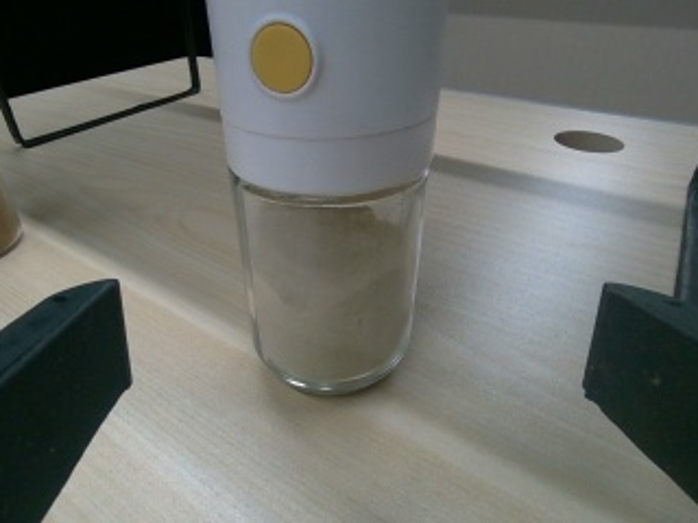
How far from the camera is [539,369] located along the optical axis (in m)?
0.196

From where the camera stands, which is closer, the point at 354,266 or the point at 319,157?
the point at 319,157

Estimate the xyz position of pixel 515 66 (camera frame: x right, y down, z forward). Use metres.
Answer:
(0.505, -0.596, 1.488)

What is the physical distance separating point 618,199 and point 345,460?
26.0cm

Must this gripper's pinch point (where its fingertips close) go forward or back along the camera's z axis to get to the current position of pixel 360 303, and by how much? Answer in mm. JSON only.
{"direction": "forward", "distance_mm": 44}

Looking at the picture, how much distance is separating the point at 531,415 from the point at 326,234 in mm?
104

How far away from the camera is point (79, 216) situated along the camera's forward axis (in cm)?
28.1

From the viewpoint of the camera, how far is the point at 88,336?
7.7cm

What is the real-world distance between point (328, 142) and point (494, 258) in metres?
0.161

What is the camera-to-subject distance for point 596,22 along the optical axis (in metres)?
1.334

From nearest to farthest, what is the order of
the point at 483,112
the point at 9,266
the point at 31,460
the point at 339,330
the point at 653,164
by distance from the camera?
the point at 31,460, the point at 339,330, the point at 9,266, the point at 653,164, the point at 483,112

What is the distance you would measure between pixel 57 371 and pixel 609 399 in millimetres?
97

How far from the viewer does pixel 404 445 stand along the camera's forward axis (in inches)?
6.50

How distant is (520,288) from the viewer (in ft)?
0.781

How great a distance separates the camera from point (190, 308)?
0.217m

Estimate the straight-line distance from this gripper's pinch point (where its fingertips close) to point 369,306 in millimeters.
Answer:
47

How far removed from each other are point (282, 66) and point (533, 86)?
1.570 m

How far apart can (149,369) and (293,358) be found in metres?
0.064

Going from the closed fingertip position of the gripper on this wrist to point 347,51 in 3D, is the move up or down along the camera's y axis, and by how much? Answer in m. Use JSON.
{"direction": "up", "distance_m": 0.058}

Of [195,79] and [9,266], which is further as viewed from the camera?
[195,79]

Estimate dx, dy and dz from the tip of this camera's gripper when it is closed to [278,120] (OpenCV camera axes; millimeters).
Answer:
(-18, -45, 9)

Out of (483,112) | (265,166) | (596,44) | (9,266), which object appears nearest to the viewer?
(265,166)

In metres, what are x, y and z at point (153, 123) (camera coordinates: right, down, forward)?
(-0.179, -0.127, 0.419)

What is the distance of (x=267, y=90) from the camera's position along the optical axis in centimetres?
11.8

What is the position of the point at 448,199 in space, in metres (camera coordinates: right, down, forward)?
(0.063, -0.040, 0.312)

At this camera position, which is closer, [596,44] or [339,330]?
[339,330]

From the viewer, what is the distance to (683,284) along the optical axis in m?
0.233
